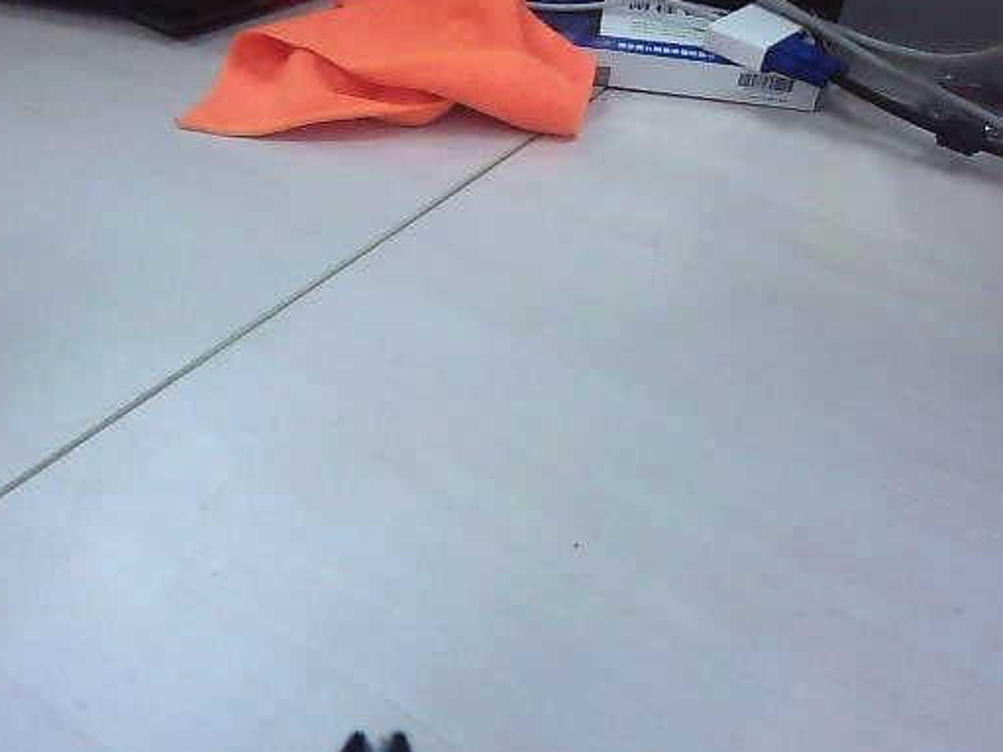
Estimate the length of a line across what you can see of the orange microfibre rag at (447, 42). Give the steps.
Real size ≈ 19.3 cm
Endpoints: (234, 42), (568, 42)
Size in the image = 568 - 234 = 334 px
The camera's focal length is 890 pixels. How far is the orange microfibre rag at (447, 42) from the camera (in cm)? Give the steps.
Distance from the camera = focal length × real size / size in the image = 890 × 19.3 / 334 = 51.4 cm
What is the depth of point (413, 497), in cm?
30.2
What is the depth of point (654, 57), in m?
0.527
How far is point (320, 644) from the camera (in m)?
0.260
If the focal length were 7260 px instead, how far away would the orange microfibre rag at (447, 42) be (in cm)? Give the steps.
Distance from the camera = focal length × real size / size in the image = 7260 × 19.3 / 334 = 419.5 cm
